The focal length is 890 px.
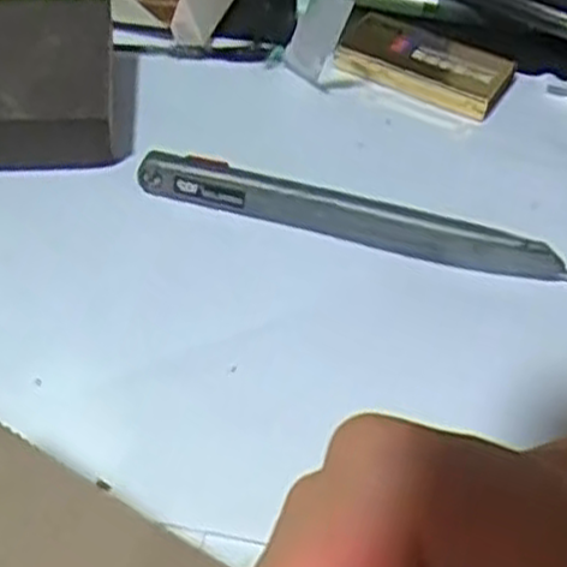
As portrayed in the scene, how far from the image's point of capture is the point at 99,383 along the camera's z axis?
0.844 ft

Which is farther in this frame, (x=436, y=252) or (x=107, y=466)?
(x=436, y=252)

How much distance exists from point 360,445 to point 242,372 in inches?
6.21

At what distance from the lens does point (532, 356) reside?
276 mm

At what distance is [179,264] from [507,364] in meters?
0.109

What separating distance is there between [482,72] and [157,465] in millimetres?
212

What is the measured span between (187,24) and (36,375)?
0.177m

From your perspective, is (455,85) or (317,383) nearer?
(317,383)

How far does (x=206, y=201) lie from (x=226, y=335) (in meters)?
0.056

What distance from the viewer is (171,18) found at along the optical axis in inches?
14.57

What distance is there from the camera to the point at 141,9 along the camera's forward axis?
37.2 cm

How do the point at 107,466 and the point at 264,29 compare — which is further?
the point at 264,29

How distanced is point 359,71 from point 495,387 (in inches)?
6.28

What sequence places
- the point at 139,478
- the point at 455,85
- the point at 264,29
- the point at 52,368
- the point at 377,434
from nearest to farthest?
the point at 377,434 → the point at 139,478 → the point at 52,368 → the point at 455,85 → the point at 264,29

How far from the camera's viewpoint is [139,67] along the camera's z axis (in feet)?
1.228

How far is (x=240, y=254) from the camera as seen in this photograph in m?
0.298

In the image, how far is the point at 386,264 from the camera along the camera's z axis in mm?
300

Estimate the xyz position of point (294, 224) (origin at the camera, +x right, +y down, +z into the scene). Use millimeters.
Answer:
(4, -20, 305)

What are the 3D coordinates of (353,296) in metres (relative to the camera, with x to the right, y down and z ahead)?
(0.023, 0.004, 0.289)

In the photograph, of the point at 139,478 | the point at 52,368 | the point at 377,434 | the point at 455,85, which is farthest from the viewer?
the point at 455,85

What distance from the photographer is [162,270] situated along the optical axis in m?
0.293

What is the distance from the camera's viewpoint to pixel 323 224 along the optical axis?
0.991 ft

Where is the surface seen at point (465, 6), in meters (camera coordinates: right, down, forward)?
(0.079, -0.121, 0.392)
